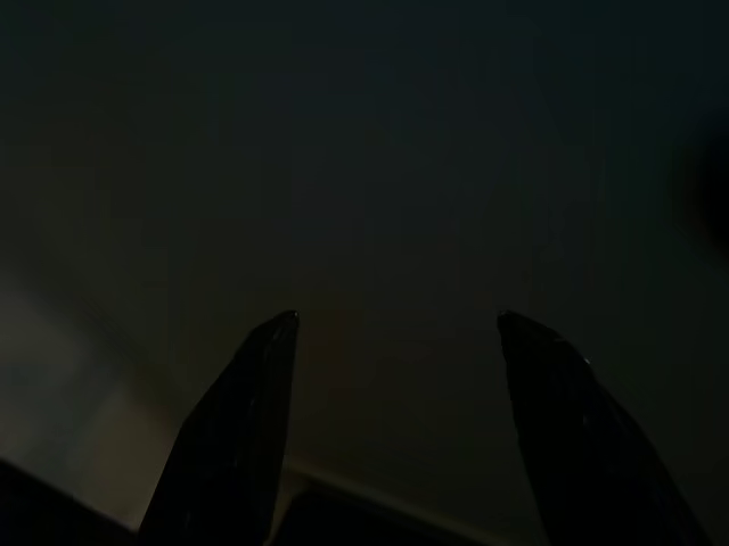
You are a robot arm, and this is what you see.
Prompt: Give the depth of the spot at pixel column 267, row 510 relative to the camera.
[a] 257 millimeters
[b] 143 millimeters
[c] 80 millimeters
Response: [c]

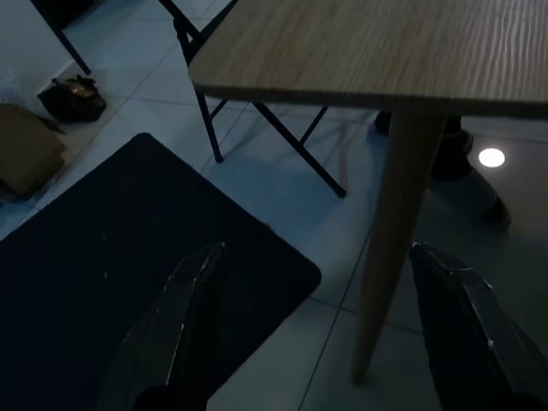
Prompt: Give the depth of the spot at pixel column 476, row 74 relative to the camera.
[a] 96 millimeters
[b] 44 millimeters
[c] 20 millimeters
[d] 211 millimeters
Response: [d]

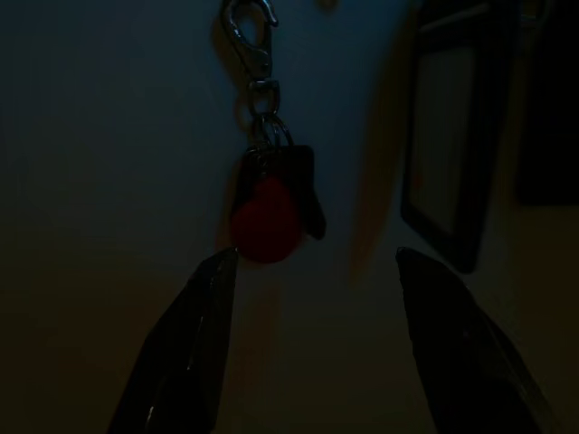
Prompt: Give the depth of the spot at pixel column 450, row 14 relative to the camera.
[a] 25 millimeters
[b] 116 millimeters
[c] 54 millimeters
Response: [b]

